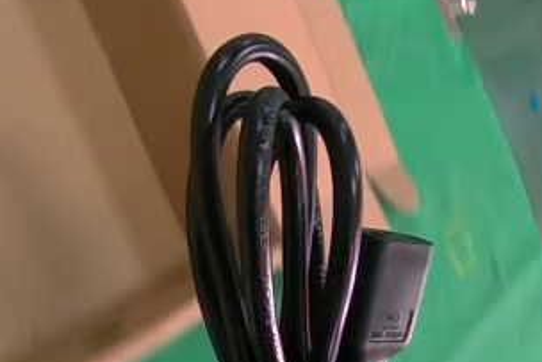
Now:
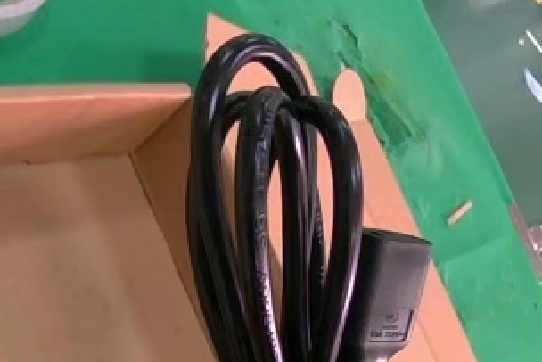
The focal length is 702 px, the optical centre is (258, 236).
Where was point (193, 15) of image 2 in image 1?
out of view
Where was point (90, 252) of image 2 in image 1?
out of view
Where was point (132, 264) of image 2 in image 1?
out of view
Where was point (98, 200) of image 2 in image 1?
out of view
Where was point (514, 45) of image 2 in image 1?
out of view
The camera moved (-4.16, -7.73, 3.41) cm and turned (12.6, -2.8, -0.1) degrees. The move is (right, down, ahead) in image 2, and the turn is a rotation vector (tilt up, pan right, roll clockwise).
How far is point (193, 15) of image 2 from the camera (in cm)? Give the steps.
Match in image 1: out of view, so can't triangulate
Depth ≈ 41.3 cm
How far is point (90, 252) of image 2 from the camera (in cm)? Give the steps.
Match in image 1: out of view, so can't triangulate
Depth ≈ 29.7 cm
